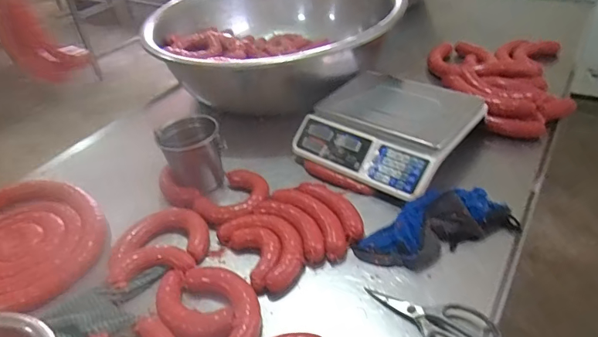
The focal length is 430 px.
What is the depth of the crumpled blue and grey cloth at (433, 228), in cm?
78.6
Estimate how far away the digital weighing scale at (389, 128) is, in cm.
97.0
